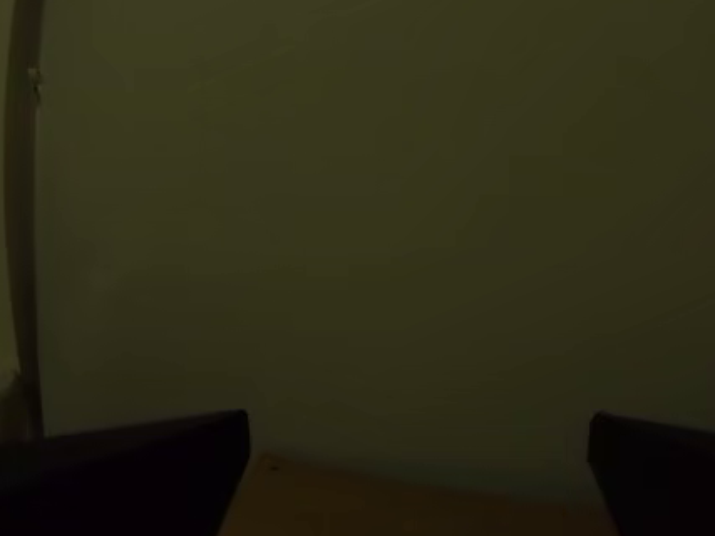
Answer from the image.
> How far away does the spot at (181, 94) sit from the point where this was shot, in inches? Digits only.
23.1
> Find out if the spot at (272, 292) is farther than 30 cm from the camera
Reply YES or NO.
YES.
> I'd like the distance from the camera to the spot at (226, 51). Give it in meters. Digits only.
0.563
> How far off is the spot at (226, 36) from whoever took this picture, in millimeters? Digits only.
560
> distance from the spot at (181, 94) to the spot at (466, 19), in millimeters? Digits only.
305
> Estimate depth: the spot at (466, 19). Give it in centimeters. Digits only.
49.8
